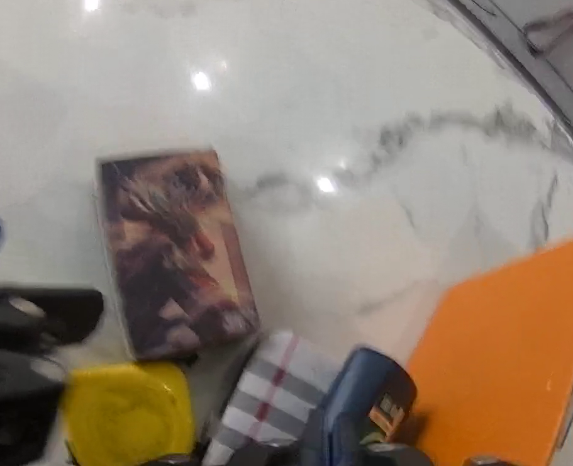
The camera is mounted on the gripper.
depth at the dark blue can at (372, 386): 14.3 cm.
depth at the orange box at (504, 342): 18.4 cm.
depth at the spot at pixel (12, 28): 22.2 cm.
depth at the spot at pixel (151, 207): 19.4 cm.
depth at the checked cloth at (277, 392): 19.0 cm.
depth at the spot at pixel (9, 69): 21.4 cm.
the checked cloth at (277, 392) / the orange box at (504, 342) distance: 10.0 cm.
range the spot at pixel (9, 69) to the dark blue can at (372, 386): 23.7 cm.
